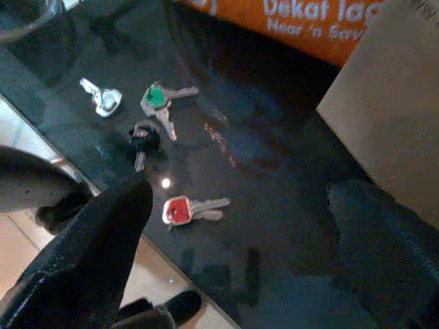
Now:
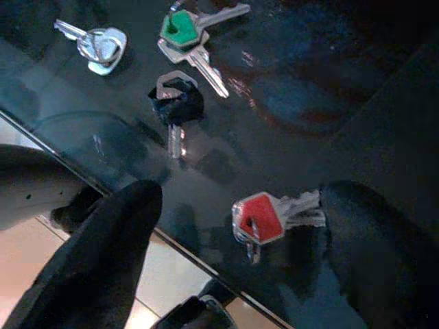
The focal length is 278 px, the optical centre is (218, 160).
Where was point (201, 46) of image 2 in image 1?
[165, 108]
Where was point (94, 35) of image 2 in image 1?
[103, 91]
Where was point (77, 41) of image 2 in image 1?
[92, 94]
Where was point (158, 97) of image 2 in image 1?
[134, 134]
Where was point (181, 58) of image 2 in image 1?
[152, 114]
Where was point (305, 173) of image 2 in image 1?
[211, 189]
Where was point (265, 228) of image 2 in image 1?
[179, 215]
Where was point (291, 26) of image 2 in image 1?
[220, 104]
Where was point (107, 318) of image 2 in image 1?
on the gripper
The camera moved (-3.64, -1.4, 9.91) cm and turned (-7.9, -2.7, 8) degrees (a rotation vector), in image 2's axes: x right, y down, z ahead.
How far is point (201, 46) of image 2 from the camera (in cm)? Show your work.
In image 1: (165, 108)
Lens distortion: small
Corrected for the turn = (165, 108) rotated by (7.9, 2.7, -8) degrees = (167, 75)
Parallax in x = 167 − 201 = -34 px
Pixels from centre = 167 − 218 = -51 px
Depth = (focal length × move right − pixels from centre × move ahead) ÷ parallax = (278 × (-3.64) − (-51) × 9.91) ÷ (-34) = (-1011.92 − (-505.41)) ÷ (-34) = -506.51 ÷ (-34) = 14.9 cm
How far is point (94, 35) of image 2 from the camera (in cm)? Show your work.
In image 1: (103, 91)
Lens distortion: small
Corrected for the turn = (103, 91) rotated by (7.9, 2.7, -8) degrees = (102, 67)
Parallax in y = 67 − 35 = 32 px
Pixels from centre = 67 − 160 = -93 px
Depth = (focal length × move down − pixels from centre × move ahead) ÷ parallax = (278 × (-1.4) − (-93) × 9.91) ÷ 32 = (-389.2 − (-921.63)) ÷ 32 = 532.43 ÷ 32 = 16.6 cm
